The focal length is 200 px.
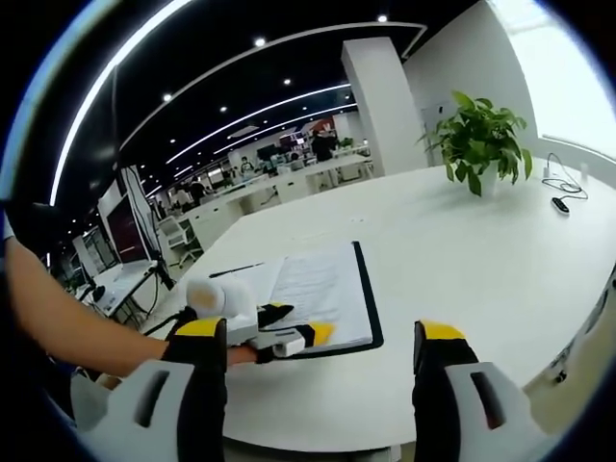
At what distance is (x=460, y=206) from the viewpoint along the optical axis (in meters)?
0.517

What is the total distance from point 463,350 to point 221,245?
0.939m

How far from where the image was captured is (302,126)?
549.6cm

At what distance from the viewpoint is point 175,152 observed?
4419 millimetres

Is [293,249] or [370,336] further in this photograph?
[293,249]

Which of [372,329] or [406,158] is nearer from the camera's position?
[372,329]

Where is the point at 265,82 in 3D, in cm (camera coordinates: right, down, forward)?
(-108.3, -327.9, 331.1)

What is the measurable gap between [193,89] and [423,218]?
4097 millimetres

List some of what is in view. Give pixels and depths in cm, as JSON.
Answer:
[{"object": "folder", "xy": [322, 290], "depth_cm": 37.4}]

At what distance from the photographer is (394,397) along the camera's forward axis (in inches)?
6.52

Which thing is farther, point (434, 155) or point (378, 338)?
point (434, 155)

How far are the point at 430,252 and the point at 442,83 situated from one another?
3.372 metres

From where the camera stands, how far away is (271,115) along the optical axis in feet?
17.040

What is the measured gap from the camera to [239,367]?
263 mm

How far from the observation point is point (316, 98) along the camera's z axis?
505.6 cm

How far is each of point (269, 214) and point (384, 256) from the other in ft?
2.635

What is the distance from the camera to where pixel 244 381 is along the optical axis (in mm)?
235

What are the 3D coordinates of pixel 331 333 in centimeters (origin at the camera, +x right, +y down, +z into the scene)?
(2.3, 14.2, 27.4)
